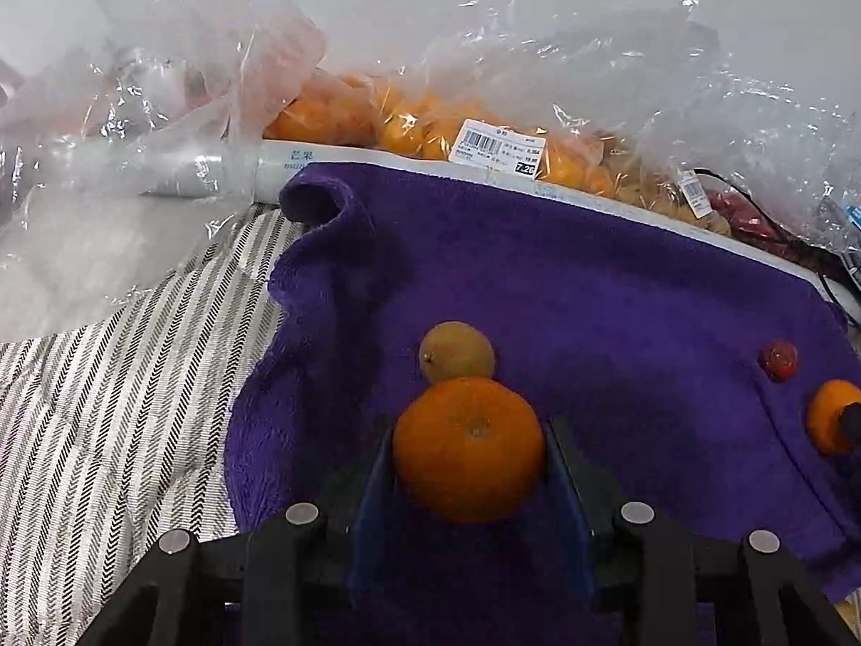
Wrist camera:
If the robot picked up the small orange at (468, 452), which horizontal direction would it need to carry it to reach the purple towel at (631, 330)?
Right
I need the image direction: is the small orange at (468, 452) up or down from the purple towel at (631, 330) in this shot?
Down
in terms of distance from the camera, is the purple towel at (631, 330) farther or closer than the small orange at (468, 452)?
Farther
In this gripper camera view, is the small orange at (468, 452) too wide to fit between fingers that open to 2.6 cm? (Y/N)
Y
